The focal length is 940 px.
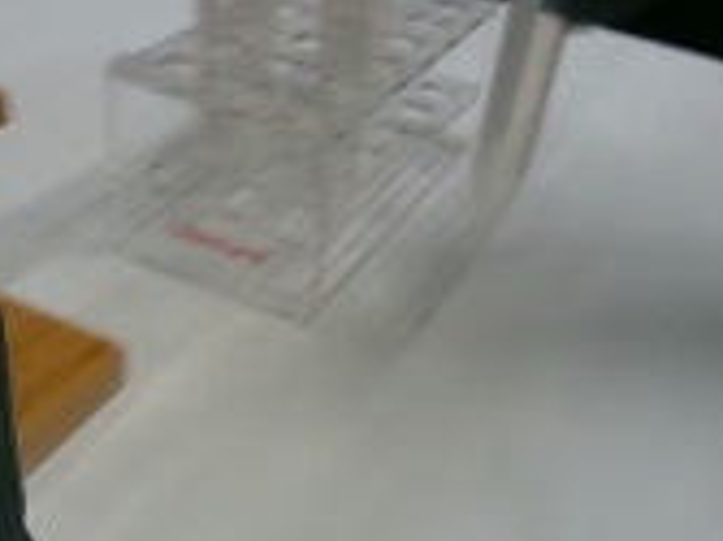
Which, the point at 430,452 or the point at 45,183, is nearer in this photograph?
the point at 430,452

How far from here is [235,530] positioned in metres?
0.244

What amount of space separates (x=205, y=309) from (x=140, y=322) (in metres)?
0.022

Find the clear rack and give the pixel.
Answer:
(283, 231)

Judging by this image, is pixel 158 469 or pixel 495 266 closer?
pixel 158 469

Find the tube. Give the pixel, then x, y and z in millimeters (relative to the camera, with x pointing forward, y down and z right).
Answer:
(534,28), at (236, -60, 43)

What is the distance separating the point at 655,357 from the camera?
322 millimetres

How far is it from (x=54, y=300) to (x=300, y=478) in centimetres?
11.1

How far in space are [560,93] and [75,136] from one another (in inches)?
9.84

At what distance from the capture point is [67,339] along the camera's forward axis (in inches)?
10.82

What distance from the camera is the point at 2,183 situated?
0.371m

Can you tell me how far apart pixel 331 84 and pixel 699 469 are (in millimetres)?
167

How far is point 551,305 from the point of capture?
1.124ft

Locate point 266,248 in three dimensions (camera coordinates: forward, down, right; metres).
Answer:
(0.318, -0.007, -0.032)

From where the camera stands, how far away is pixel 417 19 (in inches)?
14.56

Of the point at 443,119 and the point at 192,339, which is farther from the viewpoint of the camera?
the point at 443,119

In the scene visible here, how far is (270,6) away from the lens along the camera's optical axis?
0.333 m

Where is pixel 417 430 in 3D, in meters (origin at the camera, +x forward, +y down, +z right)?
(0.282, 0.048, 0.017)

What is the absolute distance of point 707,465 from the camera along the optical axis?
280 mm
